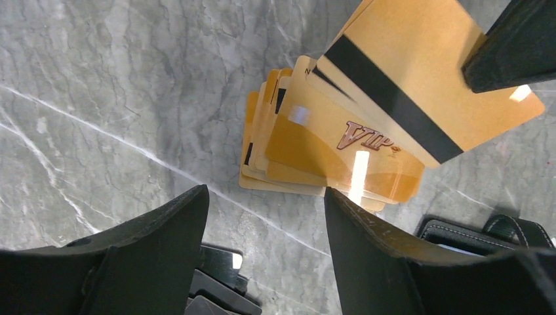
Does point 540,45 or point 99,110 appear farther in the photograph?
point 99,110

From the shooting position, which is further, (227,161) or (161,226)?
(227,161)

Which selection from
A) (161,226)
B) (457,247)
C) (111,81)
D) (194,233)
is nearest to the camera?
(161,226)

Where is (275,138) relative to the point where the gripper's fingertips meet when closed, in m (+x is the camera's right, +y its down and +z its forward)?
(0.005, -0.028, -0.004)

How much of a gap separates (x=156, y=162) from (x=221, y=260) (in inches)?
2.77

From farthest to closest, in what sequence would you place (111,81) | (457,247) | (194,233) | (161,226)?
1. (457,247)
2. (111,81)
3. (194,233)
4. (161,226)

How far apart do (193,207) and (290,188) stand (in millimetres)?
57

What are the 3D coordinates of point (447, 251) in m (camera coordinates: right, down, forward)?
(0.044, 0.024, 0.072)

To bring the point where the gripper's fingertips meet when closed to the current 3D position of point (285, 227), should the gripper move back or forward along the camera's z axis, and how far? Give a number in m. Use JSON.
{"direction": "forward", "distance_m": 0.022}

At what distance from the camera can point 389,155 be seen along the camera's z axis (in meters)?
0.151

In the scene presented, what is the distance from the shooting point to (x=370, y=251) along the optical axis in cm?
7.7

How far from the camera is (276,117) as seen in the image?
14.3 centimetres

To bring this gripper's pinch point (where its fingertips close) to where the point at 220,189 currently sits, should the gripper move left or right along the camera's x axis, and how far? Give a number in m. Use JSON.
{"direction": "left", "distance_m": 0.027}

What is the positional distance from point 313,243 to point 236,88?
0.337ft

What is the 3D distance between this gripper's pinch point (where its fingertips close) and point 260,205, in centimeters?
2.0

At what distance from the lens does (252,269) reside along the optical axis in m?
0.178

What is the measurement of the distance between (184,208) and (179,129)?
57mm

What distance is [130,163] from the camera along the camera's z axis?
0.156 m

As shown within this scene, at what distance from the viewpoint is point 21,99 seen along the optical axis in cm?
14.5

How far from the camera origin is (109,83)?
0.475 ft

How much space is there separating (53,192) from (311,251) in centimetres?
15.4

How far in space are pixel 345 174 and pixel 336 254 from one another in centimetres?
4.7

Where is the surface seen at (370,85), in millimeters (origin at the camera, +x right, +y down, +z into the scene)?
(42, -33, 128)

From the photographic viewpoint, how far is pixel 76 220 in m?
0.164

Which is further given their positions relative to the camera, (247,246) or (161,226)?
(247,246)

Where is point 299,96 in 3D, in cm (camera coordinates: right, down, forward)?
(1.1, -3.1, 14.0)

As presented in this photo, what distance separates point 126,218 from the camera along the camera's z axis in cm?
16.5
